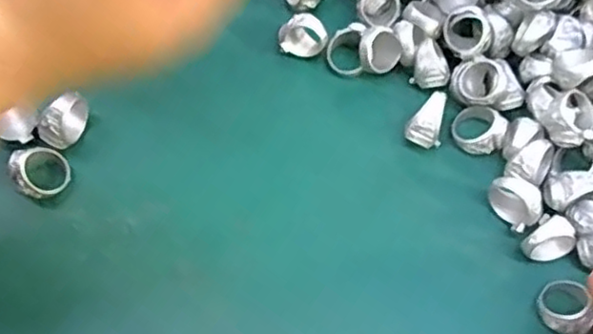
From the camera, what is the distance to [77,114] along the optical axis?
0.34 meters

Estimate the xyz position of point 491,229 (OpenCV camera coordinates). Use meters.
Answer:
(0.101, 0.032, 0.331)

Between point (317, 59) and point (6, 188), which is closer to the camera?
point (6, 188)

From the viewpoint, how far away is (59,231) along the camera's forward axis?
0.32 meters

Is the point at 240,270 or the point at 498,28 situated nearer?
the point at 240,270

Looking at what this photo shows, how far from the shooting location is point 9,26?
0.627ft

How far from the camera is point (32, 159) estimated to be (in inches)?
13.01

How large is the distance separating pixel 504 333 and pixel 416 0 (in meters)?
0.19

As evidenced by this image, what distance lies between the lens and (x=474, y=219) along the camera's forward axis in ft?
1.10

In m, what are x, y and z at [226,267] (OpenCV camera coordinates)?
(-0.035, 0.050, 0.321)

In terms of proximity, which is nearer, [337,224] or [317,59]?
[337,224]

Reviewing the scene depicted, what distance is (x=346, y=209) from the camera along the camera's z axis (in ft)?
1.10

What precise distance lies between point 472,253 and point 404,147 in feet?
0.22

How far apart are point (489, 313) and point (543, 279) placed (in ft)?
0.11

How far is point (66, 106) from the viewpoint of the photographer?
328 mm

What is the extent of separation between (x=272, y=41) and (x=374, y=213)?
0.385 feet

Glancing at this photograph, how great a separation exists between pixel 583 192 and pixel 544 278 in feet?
0.15

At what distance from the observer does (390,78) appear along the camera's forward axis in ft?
1.21

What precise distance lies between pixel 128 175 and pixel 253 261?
0.08m

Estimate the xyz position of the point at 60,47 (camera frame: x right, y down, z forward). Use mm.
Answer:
(-71, -36, 198)

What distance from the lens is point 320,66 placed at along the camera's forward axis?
1.217 ft
